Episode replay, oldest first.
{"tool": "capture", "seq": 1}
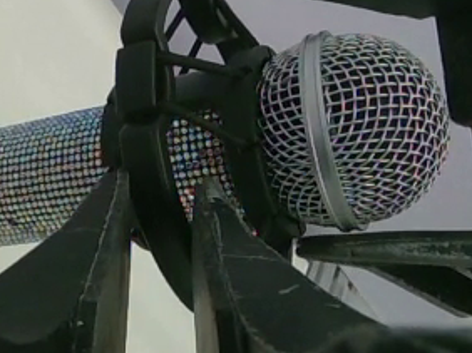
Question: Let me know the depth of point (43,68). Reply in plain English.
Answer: The estimated depth of point (43,68) from the camera is 67.6 centimeters.

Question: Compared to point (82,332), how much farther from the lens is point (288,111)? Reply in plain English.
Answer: The depth of point (288,111) minus the depth of point (82,332) comes out to 9.3 centimeters.

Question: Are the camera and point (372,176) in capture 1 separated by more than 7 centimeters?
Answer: Yes.

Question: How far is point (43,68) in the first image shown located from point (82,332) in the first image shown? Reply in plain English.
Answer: Point (43,68) in the first image shown and point (82,332) in the first image shown are 65.1 centimeters apart.

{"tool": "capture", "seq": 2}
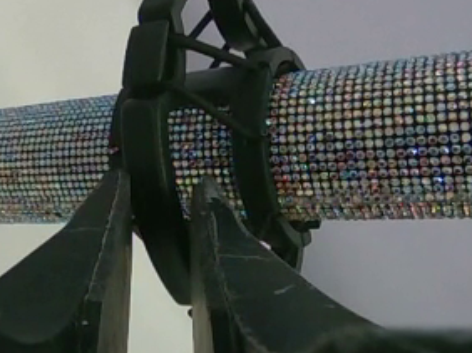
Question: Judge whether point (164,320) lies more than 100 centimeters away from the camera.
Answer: No.

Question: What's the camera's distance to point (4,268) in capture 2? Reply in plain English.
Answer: From the lens, point (4,268) in capture 2 is about 51.3 centimeters away.

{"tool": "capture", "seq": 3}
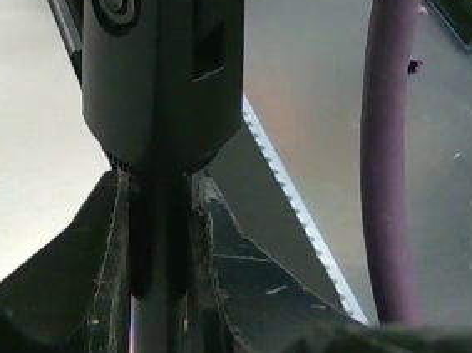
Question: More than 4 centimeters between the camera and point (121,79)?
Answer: Yes.

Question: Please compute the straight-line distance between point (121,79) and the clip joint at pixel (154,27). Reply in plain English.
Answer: The Euclidean distance from point (121,79) to the clip joint at pixel (154,27) measures 1.2 centimeters.

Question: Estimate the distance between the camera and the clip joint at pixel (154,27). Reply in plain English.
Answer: The camera sees the clip joint at pixel (154,27) at a depth of 9.2 centimeters.

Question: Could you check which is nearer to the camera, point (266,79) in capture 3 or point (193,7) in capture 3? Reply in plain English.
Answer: For point (266,79) in capture 3 versus point (193,7) in capture 3, closer to the camera is point (193,7) in capture 3.

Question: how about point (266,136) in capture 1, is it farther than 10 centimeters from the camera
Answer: Yes.

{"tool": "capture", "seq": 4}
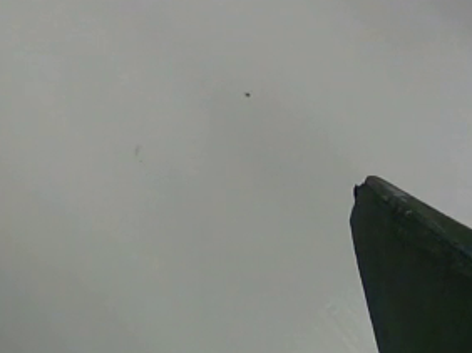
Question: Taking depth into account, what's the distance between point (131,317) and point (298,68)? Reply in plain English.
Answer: A string stretched from point (131,317) to point (298,68) would measure 22.0 centimeters.

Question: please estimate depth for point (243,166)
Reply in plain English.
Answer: Relative to the camera, point (243,166) sits at a depth of 45.4 centimeters.

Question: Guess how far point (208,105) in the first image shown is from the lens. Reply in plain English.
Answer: The distance from the camera to point (208,105) in the first image shown is 16.5 centimeters.

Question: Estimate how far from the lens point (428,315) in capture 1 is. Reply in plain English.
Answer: Point (428,315) in capture 1 sits 98.8 centimeters from the camera.

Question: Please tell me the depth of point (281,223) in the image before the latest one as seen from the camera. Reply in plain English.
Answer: The range from the camera to point (281,223) in the image before the latest one is 45.5 centimeters.

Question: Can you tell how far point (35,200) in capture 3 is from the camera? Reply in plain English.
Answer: Seen from the camera, point (35,200) in capture 3 lies at a depth of 38.4 centimeters.

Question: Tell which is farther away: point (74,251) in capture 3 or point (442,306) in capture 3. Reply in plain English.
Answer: Checking point (74,251) in capture 3 against point (442,306) in capture 3, the farther from the camera turns out to be point (442,306) in capture 3.

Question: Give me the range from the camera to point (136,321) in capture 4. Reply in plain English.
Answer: The z-distance from the camera to point (136,321) in capture 4 is 40.0 centimeters.

